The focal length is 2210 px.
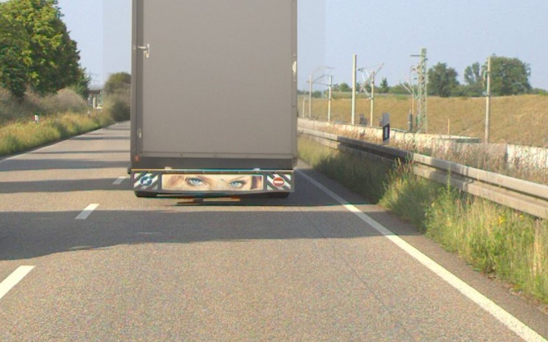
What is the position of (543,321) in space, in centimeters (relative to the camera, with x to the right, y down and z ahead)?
(188, 104, 1544)

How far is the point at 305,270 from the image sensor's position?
1991 centimetres

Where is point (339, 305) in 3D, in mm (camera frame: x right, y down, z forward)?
(493, 1006, 16671)

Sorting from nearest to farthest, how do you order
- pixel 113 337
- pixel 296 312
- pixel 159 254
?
pixel 113 337
pixel 296 312
pixel 159 254

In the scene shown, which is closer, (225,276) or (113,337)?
(113,337)

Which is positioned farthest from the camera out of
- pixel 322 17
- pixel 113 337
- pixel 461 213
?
pixel 322 17

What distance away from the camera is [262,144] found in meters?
36.9

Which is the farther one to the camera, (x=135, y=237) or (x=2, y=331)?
(x=135, y=237)

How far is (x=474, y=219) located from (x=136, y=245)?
12.3 feet

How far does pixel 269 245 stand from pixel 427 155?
1004cm

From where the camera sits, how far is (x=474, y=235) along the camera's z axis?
23.1 meters

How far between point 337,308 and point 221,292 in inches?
59.8

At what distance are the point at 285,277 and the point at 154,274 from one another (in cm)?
117

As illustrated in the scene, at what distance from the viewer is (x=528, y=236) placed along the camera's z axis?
19.3 metres

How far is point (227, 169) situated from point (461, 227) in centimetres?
1293

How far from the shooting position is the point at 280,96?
100ft

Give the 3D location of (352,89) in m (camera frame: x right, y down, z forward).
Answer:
(1.09, -1.11, 30.60)

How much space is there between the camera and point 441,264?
2065 cm

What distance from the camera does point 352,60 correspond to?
100ft

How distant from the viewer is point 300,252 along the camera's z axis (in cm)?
2218

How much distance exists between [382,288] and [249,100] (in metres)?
12.6

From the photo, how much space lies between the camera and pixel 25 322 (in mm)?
15098

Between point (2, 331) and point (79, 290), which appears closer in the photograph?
point (2, 331)
